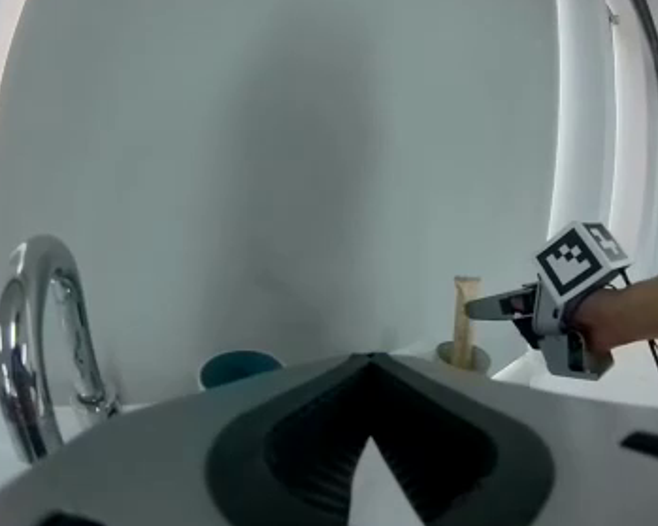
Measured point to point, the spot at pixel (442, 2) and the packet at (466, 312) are 0.65 metres apart.
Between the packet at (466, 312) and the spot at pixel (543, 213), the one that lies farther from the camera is the spot at pixel (543, 213).
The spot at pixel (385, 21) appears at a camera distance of 0.41 metres.
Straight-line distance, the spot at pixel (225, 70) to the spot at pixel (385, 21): 0.31 metres.
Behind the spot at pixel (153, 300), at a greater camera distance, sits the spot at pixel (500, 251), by 0.33 metres.
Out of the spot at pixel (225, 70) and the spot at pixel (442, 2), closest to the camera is the spot at pixel (225, 70).
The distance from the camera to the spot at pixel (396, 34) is 0.42 metres.
